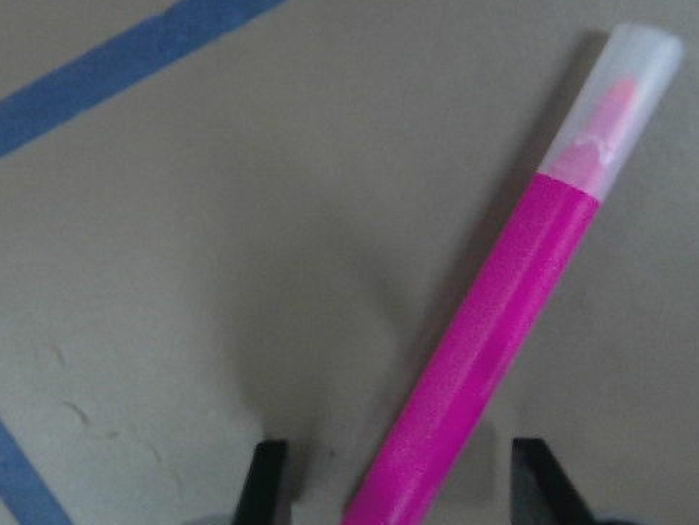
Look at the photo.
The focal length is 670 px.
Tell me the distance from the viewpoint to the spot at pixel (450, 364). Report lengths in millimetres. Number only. 148
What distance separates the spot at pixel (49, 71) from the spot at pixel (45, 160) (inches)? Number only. 0.7
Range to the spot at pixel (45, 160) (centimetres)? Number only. 13.9
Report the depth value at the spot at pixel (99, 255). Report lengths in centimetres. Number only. 14.4
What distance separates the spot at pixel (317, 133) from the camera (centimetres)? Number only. 14.3
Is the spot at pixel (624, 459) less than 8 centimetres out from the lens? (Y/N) N
